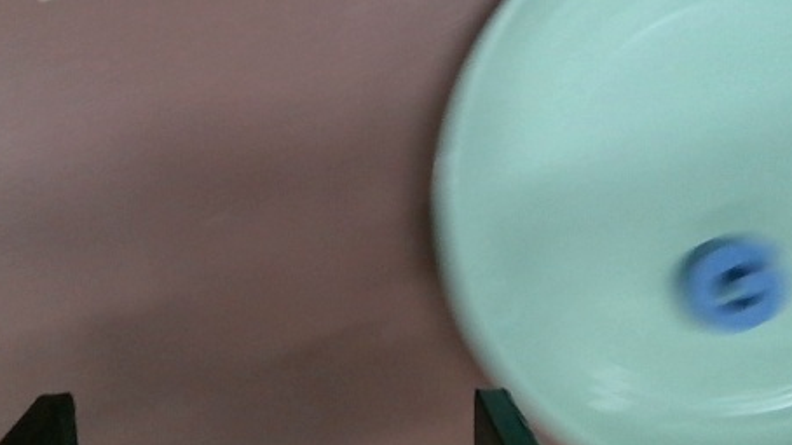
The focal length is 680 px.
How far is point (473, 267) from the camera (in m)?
0.215
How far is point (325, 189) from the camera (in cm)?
23.5
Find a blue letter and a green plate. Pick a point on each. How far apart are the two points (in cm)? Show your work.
Blue letter: at (733, 283), depth ~ 22.2 cm
Green plate: at (578, 136), depth ~ 22.2 cm
Offset across the image ~ 7.2 cm
Depth offset = 22.2 - 22.2 = 0.0 cm
Distance = sqrt(offset across the image**2 + depth offset**2) = sqrt(7.2**2 + 0.0**2) = 7.2 cm
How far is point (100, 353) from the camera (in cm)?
25.3
